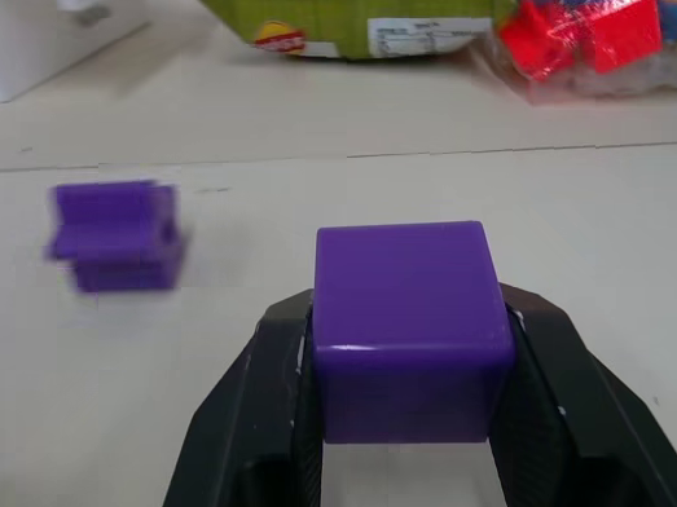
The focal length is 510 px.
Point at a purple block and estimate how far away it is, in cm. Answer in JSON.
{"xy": [414, 343], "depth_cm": 7.1}
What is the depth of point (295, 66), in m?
0.35
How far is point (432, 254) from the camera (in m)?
0.08
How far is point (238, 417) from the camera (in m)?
0.06
